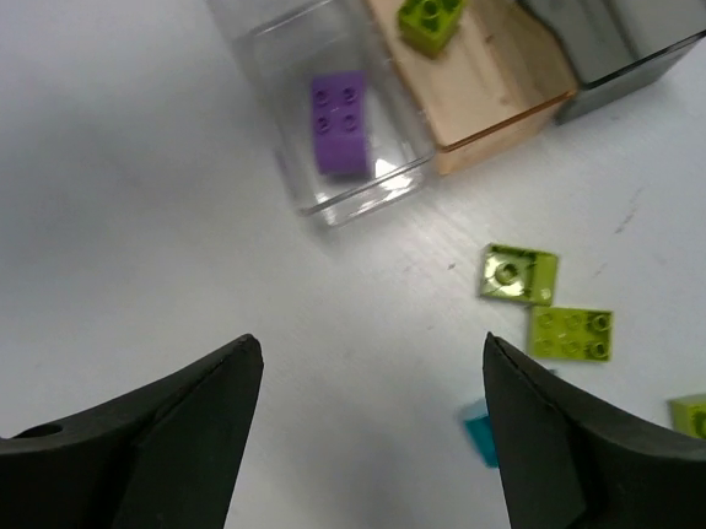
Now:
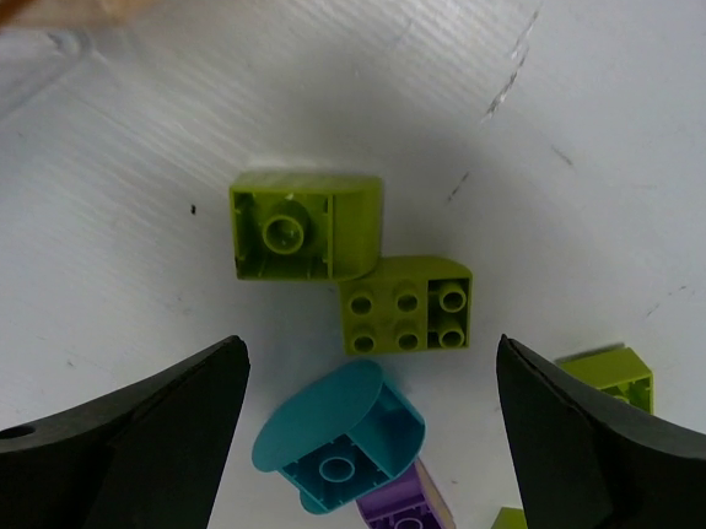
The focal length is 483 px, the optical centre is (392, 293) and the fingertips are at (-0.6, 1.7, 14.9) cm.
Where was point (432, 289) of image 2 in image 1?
[589, 315]
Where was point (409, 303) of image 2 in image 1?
[574, 322]
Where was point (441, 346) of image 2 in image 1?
[592, 355]
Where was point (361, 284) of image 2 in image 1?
[547, 308]
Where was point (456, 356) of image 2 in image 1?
[601, 366]
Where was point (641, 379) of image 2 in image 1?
out of view
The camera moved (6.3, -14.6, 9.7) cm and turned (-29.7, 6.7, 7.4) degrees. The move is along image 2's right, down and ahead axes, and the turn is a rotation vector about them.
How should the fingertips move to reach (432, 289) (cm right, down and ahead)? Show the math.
In image 1: (589, 315)
Lens distortion: small
Corrected for the turn = (589, 315) rotated by (29.7, -6.7, -7.4) degrees = (530, 25)
Shift in y = 25 - 289 = -264 px
Pixels from centre = 25 - 293 = -268 px
Depth = (focal length · move down - pixels from centre · move ahead) / shift = (483 · (-14.6) - (-268) · 9.7) / (-264) = (-7051.8 - (-2599.6)) / (-264) = -4452.2 / (-264) = 16.9 cm
Right of the camera = (x - centre x) · depth / focal length = (432 - 392) · 16.9 / 483 = 1.4 cm
Down from the camera = (y - centre y) · depth / focal length = (289 - 293) · 16.9 / 483 = -0.1 cm
Offset = (right, down, depth) - fingertips = (1.4, -0.1, 16.9) - (-0.6, 1.7, 14.9) = (2.0, -1.8, 2.0) cm
Between the fingers? no
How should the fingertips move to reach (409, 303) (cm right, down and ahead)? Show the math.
In image 1: (574, 322)
Lens distortion: small
Corrected for the turn = (574, 322) rotated by (29.7, -6.7, -7.4) degrees = (514, 36)
Shift in y = 36 - 303 = -267 px
Pixels from centre = 36 - 293 = -257 px
Depth = (focal length · move down - pixels from centre · move ahead) / shift = (483 · (-14.6) - (-257) · 9.7) / (-267) = (-7051.8 - (-2492.9)) / (-267) = -4558.9 / (-267) = 17.1 cm
Right of the camera = (x - centre x) · depth / focal length = (409 - 392) · 17.1 / 483 = 0.6 cm
Down from the camera = (y - centre y) · depth / focal length = (303 - 293) · 17.1 / 483 = 0.4 cm
Offset = (right, down, depth) - fingertips = (0.6, 0.4, 17.1) - (-0.6, 1.7, 14.9) = (1.2, -1.3, 2.2) cm
Between the fingers? no
